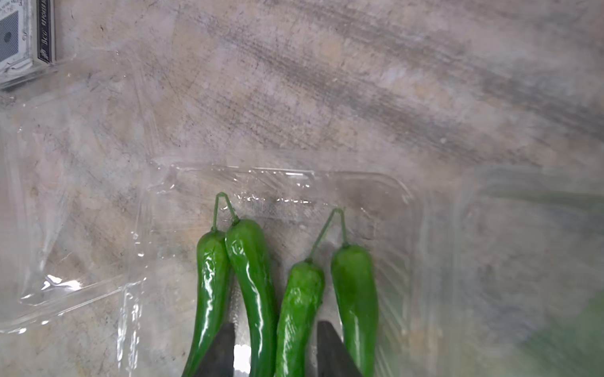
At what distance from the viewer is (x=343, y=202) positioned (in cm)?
16.3

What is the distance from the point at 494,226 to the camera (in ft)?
0.48

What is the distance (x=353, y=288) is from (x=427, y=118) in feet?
0.32

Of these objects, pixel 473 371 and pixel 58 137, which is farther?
pixel 58 137

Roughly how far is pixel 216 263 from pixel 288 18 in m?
0.16

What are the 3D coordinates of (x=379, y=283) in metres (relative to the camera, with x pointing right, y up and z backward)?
(0.042, -0.049, -0.154)

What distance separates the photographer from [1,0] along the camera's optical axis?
22.9cm

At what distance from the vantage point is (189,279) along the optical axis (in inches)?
6.99

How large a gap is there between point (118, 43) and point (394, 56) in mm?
220

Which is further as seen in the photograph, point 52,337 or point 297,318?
point 52,337

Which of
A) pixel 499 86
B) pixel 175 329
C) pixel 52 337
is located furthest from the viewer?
pixel 52 337

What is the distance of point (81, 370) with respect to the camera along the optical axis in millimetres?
189

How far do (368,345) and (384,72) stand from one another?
0.14 m

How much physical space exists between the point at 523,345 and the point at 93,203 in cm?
28.9

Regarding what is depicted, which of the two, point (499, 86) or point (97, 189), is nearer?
point (499, 86)

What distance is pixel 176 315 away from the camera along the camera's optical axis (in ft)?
0.58

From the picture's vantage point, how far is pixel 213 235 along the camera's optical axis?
146 millimetres

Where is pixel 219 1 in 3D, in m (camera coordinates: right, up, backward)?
(-0.063, 0.132, -0.196)

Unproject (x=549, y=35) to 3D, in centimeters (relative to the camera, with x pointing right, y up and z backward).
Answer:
(12.6, 7.3, -15.2)

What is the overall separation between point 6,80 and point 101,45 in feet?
0.32

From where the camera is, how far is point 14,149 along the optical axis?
0.23 meters

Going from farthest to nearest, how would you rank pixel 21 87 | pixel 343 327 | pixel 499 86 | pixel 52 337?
pixel 21 87, pixel 52 337, pixel 499 86, pixel 343 327

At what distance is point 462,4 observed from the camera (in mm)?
161
